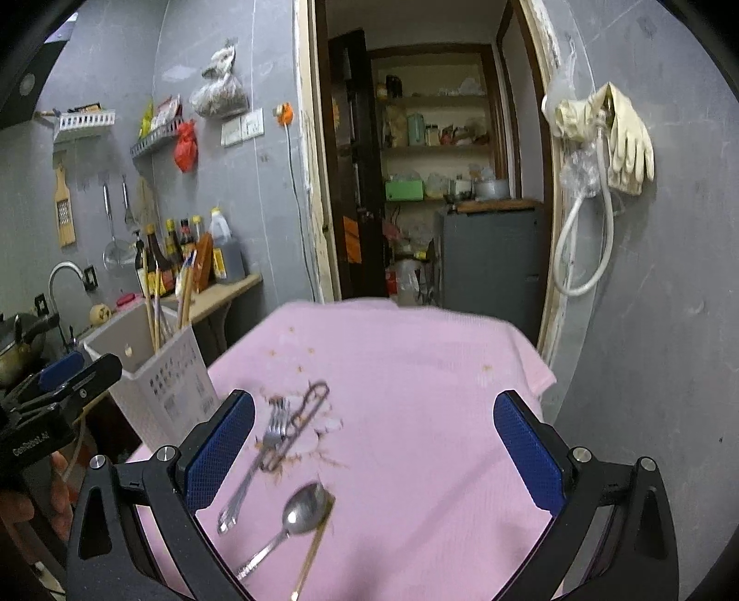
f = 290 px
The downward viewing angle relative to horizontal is 23 deg.
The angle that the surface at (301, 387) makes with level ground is 0 deg.
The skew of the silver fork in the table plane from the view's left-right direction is 82 deg.
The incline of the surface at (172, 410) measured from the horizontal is 88 deg.
